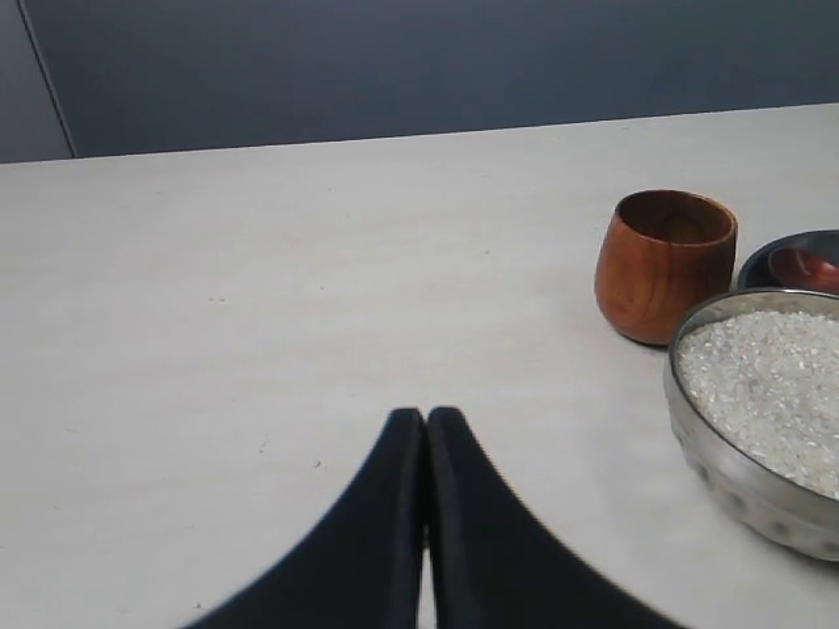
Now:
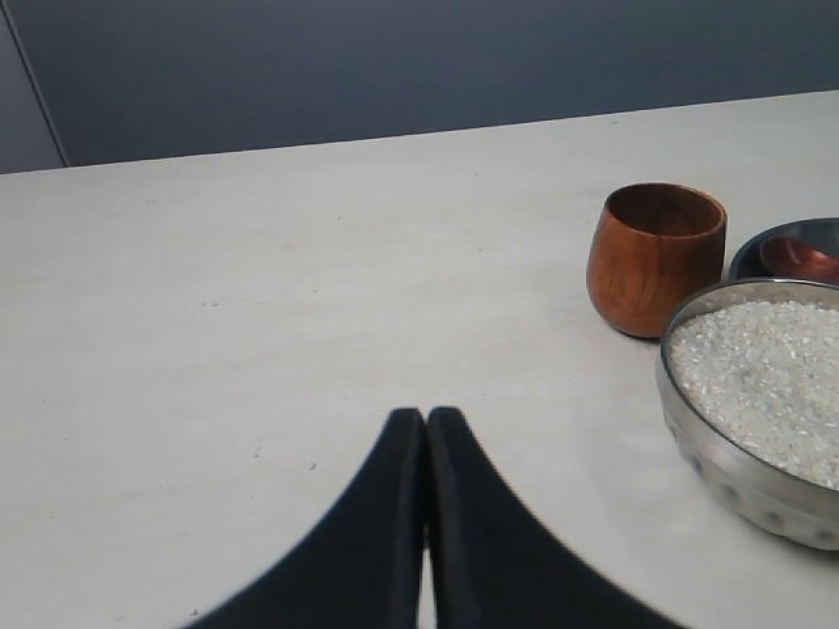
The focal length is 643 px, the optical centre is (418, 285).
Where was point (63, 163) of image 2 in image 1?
[72, 154]
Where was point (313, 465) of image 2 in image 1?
[318, 463]
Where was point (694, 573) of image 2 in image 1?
[697, 581]
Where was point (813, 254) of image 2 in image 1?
[823, 266]
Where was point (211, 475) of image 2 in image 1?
[216, 469]
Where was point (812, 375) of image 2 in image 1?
[820, 386]
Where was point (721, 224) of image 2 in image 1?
[732, 233]
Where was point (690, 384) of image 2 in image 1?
[698, 392]
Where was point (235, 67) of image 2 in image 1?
[245, 63]
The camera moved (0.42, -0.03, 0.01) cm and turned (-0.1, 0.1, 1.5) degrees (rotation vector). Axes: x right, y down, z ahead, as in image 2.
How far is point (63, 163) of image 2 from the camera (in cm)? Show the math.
Same point in image 1: (72, 154)
Lens distortion: small
Corrected for the turn = (72, 154) rotated by (0.1, -0.1, -1.5) degrees = (67, 162)
Disparity in x = 67 - 63 = 4 px, too small to triangulate
Depth by eye: about 94.1 cm
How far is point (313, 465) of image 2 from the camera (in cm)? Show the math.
Same point in image 1: (318, 463)
Lens distortion: small
Corrected for the turn = (318, 463) rotated by (0.1, -0.1, -1.5) degrees = (322, 464)
Disparity in x = 322 - 313 = 9 px, too small to triangulate
Depth by eye: about 32.9 cm
